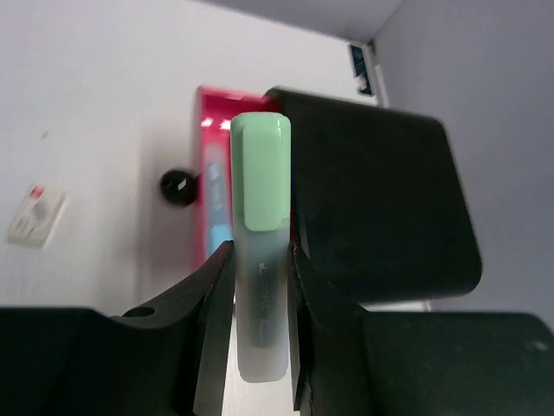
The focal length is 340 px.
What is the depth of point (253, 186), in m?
0.129
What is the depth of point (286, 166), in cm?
13.2
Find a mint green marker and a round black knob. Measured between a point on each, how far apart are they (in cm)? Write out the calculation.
Mint green marker: pixel (260, 134), depth ≈ 12.5 cm
Round black knob: pixel (177, 184), depth ≈ 24.6 cm
Difference in the image plane ≈ 6.7 cm
Depth difference = 24.6 - 12.5 = 12.1 cm
Distance = sqrt(difference in the image plane^2 + depth difference^2) = sqrt(6.7^2 + 12.1^2) = 13.8 cm
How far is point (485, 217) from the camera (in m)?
0.453
